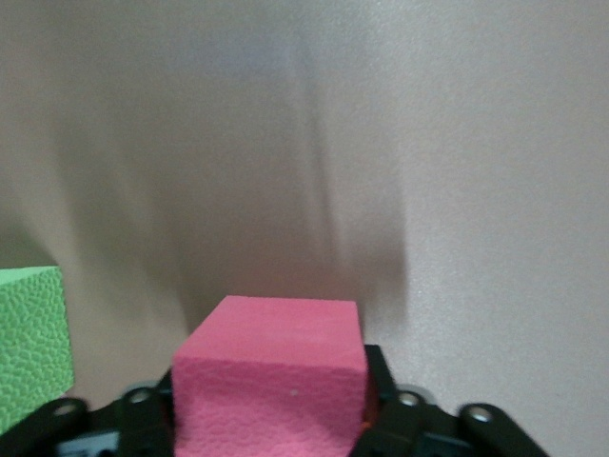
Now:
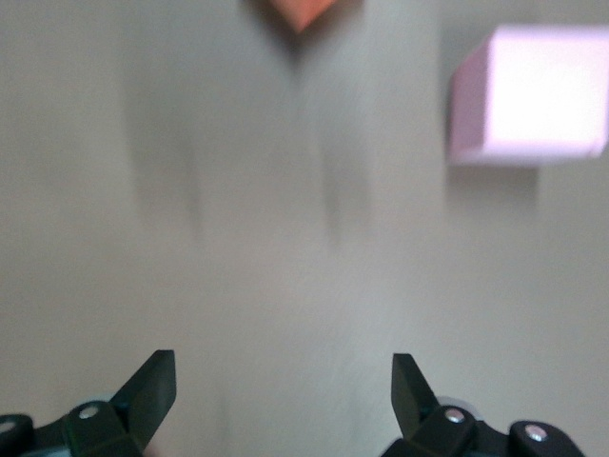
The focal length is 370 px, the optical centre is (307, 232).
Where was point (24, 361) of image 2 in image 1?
[117, 94]
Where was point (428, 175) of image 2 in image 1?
out of view
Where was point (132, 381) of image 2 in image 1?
on the gripper
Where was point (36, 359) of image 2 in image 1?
[138, 90]
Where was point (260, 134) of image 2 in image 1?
out of view
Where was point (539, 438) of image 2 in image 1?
on the gripper
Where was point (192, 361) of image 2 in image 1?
[424, 79]
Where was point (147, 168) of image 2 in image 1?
out of view
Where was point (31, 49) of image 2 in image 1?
out of view
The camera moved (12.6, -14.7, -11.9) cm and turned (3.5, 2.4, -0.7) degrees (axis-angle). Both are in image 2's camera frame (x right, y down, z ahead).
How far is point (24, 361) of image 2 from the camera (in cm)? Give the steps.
In image 1: (117, 94)
Lens distortion: small
With the camera's turn undone = (117, 94) rotated by (-3.5, -2.4, 0.7) degrees = (103, 114)
Parallax in y = 114 - 361 = -247 px
Pixels from centre = 114 - 232 = -118 px
Depth = (focal length · move down - pixels from centre · move ahead) / parallax = (370 · (-14.7) - (-118) · (-11.9)) / (-247) = (-5439 - 1404.2) / (-247) = -6843.2 / (-247) = 27.7 cm
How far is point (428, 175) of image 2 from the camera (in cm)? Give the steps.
In image 1: out of view, so can't triangulate
Estimated depth ≈ 25.6 cm
